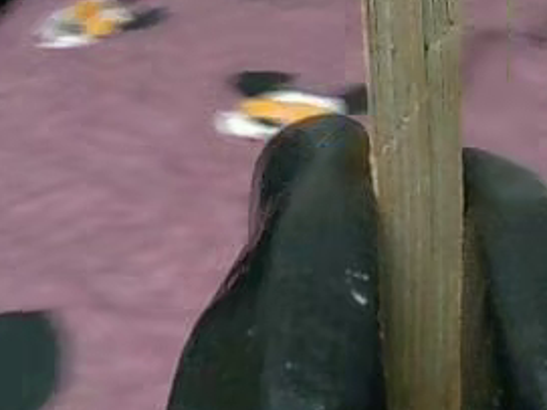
| camera range to point [376, 89] | 7.6 cm. |
| range to point [275, 112] | 61.6 cm. |
| point [251, 263] or point [87, 301] farther away | Point [87, 301]. |
| camera range to point [414, 85] | 7.4 cm. |
| point [307, 285]/point [71, 154] farther from lens | Point [71, 154]. |
| Distance (point [414, 85], point [307, 285]) | 2.2 cm. |
